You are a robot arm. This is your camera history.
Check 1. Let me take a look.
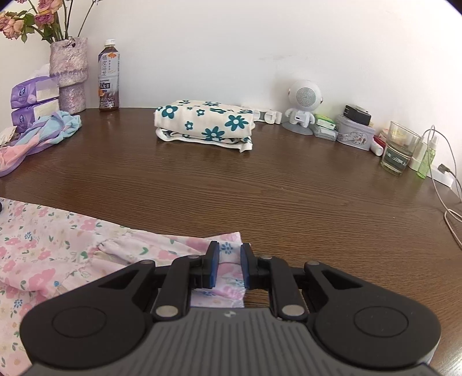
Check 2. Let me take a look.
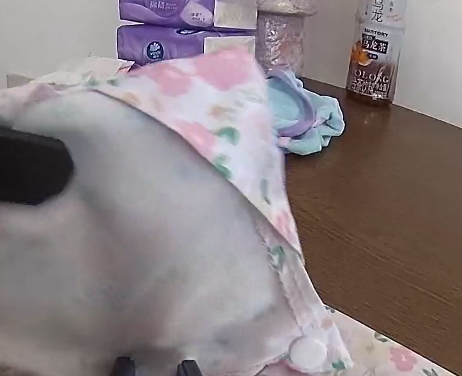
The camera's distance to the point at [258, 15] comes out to 57.1 cm.
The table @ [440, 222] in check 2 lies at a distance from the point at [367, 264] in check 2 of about 9.1 cm.
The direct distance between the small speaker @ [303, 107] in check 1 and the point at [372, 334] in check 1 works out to 50.9 cm.
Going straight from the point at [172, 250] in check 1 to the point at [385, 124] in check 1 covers 66.9 cm.
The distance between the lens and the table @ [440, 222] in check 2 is 31.2 cm.
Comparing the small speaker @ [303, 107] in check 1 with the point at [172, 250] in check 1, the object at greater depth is the small speaker @ [303, 107] in check 1.
